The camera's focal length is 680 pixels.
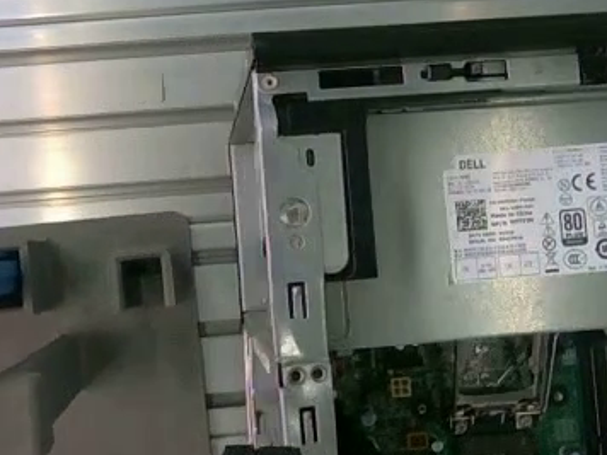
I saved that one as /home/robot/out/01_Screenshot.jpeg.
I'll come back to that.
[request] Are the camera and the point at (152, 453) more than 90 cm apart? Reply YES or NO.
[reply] NO
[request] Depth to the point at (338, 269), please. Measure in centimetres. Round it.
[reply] 21 cm
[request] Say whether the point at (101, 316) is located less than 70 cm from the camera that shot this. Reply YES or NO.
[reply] YES
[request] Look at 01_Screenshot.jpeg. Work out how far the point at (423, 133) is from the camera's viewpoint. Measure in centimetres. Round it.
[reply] 23 cm
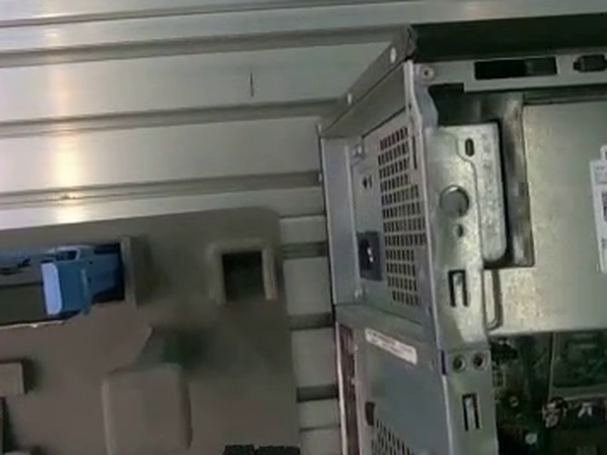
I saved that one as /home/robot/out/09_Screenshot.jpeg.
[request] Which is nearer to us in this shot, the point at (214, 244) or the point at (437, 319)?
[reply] the point at (437, 319)
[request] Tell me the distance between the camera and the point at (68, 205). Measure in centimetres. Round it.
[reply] 36 cm
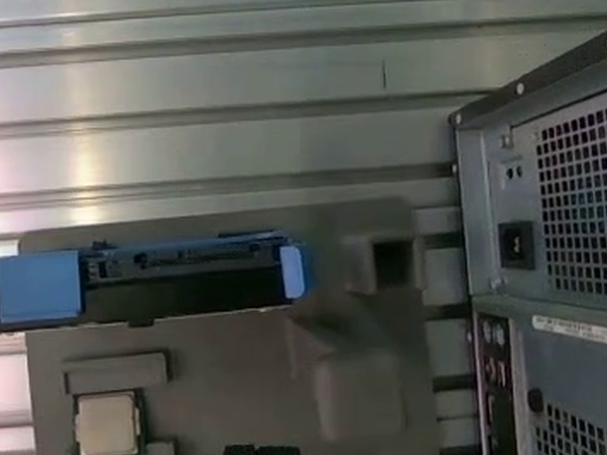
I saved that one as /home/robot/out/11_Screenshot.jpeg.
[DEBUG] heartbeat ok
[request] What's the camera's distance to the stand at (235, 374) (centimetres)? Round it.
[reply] 37 cm
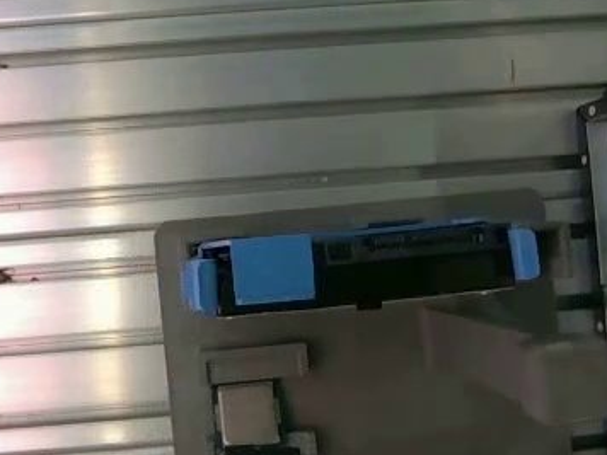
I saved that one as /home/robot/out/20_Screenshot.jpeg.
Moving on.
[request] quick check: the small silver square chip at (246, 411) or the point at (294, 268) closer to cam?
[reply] the point at (294, 268)
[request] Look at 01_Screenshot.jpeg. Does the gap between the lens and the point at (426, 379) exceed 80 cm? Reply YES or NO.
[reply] NO
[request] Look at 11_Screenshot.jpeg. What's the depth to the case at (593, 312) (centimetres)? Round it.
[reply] 28 cm
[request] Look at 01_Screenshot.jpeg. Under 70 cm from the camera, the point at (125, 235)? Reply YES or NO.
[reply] YES
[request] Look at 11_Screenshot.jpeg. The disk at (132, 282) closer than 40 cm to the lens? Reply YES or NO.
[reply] YES
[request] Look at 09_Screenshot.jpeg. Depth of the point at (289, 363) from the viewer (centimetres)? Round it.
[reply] 38 cm
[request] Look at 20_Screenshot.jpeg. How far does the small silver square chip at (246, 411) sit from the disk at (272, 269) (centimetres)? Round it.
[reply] 16 cm
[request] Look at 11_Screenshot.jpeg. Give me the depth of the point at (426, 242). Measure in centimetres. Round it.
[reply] 39 cm
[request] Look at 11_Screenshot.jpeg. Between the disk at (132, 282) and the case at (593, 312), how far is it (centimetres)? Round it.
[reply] 18 cm
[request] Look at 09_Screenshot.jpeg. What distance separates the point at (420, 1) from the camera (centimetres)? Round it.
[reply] 40 cm
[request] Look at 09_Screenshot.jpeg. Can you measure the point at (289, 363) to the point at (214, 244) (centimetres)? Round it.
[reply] 8 cm
